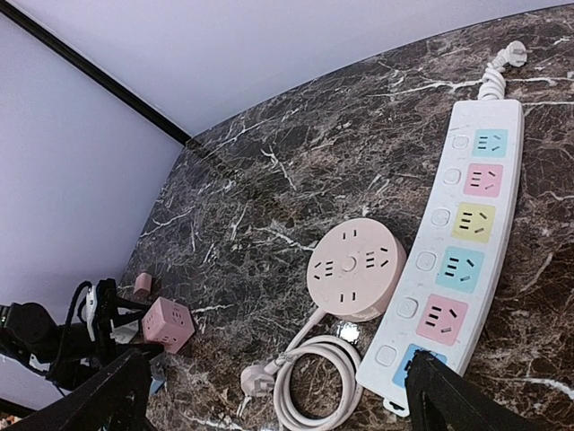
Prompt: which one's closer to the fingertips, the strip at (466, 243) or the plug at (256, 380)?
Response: strip

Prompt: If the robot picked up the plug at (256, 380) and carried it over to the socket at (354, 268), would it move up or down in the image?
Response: up

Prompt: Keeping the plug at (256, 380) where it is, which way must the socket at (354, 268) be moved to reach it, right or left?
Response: left

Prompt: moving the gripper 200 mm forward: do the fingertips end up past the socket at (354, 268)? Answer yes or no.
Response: yes

